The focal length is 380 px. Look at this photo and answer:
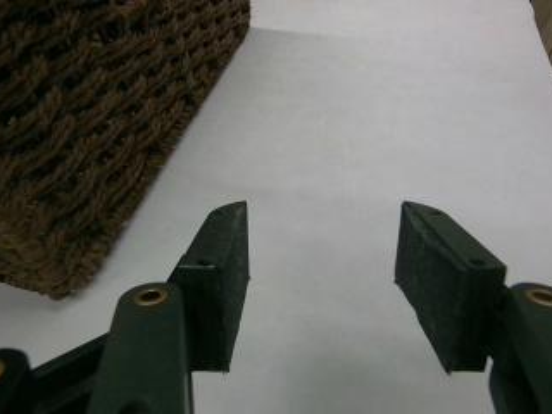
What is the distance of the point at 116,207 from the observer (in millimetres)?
165

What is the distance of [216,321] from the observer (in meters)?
0.075

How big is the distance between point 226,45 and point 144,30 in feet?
0.336

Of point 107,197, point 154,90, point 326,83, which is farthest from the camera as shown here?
point 326,83

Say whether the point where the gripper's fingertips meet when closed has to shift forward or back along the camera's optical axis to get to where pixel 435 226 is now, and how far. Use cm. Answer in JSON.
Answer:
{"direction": "back", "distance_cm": 3.0}

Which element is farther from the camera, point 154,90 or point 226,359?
point 154,90

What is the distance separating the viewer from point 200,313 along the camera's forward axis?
0.074 meters

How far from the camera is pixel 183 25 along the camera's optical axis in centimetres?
19.9

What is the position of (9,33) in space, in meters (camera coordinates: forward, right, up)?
(0.105, -0.073, 0.047)

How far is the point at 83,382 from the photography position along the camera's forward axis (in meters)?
0.064

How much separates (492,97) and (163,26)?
19.9 centimetres

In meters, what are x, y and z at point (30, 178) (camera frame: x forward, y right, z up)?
(0.122, -0.078, 0.009)

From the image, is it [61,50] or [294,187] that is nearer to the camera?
[61,50]

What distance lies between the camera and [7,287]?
0.513ft

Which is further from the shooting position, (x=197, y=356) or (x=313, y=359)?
(x=313, y=359)

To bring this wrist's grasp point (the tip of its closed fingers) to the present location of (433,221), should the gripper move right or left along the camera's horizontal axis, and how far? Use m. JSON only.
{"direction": "right", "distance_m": 0.022}

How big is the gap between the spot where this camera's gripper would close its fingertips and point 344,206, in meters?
0.069

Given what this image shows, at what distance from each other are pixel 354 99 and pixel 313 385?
17.3 centimetres

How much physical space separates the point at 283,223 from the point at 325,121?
0.080 metres

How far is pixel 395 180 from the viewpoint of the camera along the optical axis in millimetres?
188

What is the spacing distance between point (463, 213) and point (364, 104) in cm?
9.5

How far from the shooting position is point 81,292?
6.03 inches

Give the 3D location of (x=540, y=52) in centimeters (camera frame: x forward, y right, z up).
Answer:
(26.9, 19.8, 11.5)

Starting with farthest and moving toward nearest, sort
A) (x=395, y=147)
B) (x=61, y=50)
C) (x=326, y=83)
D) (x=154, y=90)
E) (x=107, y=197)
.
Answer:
(x=326, y=83) → (x=395, y=147) → (x=154, y=90) → (x=107, y=197) → (x=61, y=50)

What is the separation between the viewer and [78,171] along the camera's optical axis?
142mm

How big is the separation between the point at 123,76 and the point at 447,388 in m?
0.170

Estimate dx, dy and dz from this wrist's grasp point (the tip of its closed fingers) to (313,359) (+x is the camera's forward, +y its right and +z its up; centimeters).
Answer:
(1.9, -0.1, -4.7)
